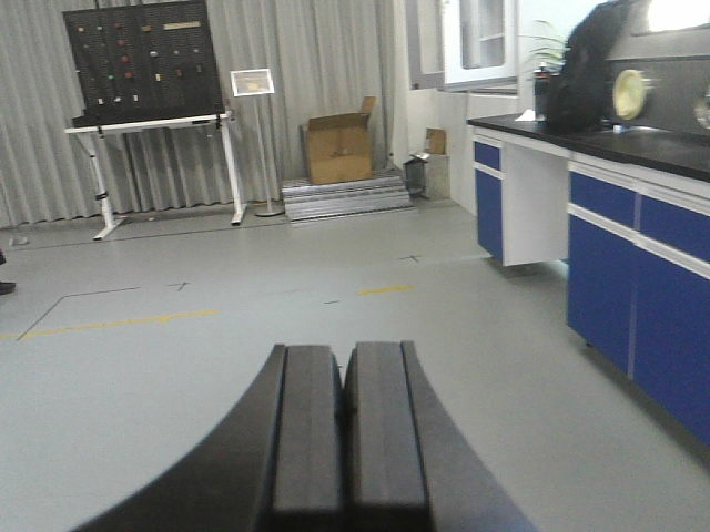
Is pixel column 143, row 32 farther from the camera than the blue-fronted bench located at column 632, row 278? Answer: yep
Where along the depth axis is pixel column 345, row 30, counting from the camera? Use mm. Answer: 4582
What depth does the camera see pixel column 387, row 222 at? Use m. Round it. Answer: 3.87
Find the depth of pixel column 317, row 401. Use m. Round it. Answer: 0.10
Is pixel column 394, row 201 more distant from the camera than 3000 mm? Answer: yep
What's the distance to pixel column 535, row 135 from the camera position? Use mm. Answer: 2032
